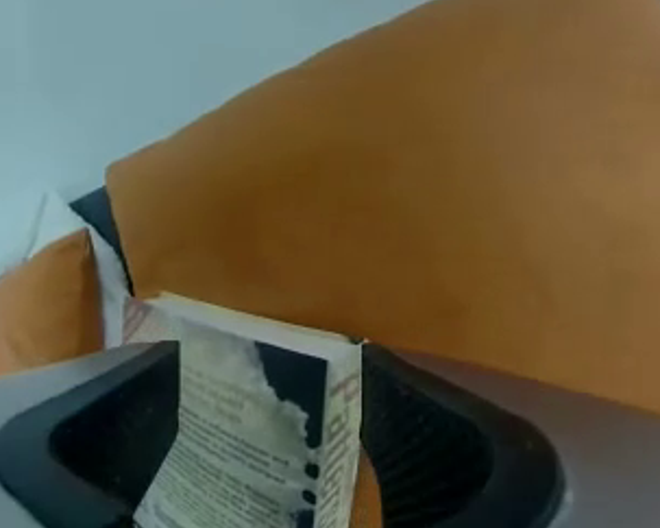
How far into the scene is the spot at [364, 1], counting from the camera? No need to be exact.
11 inches
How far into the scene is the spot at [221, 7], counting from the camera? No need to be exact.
11 inches
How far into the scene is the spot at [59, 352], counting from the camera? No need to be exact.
11 inches
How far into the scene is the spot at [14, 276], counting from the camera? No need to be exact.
11 inches
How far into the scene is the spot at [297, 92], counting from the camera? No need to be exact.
8 inches
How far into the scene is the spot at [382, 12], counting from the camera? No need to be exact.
11 inches
